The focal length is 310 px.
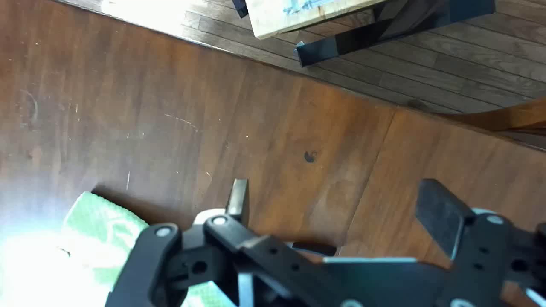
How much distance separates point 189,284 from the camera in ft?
0.37

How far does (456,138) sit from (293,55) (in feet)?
2.70

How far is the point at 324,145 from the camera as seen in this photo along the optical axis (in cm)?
49.1

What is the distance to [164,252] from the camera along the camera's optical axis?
0.319 feet

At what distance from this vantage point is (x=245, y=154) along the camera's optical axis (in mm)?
521

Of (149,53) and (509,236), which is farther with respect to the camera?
(149,53)

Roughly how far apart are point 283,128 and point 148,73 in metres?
0.24

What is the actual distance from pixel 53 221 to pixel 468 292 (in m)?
0.76

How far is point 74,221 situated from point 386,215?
57.4cm

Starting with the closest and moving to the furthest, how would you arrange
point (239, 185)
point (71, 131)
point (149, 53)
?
1. point (239, 185)
2. point (149, 53)
3. point (71, 131)

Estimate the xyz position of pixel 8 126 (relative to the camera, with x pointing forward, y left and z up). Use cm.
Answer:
(61.2, 52.0, 5.5)

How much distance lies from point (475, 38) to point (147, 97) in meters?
1.09

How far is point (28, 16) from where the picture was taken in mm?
549

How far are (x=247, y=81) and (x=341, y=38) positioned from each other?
692 mm

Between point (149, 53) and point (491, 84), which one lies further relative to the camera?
point (491, 84)

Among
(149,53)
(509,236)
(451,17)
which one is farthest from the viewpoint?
(451,17)

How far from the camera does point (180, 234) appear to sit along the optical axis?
109 millimetres

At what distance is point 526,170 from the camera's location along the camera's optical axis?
0.44 metres

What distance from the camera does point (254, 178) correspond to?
527 millimetres

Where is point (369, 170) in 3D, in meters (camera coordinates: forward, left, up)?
(0.485, -0.146, -0.025)

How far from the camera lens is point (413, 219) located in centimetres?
48.6

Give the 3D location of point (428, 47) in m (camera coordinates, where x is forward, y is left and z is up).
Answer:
(1.101, -0.539, 0.377)

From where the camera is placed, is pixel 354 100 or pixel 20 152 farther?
pixel 20 152
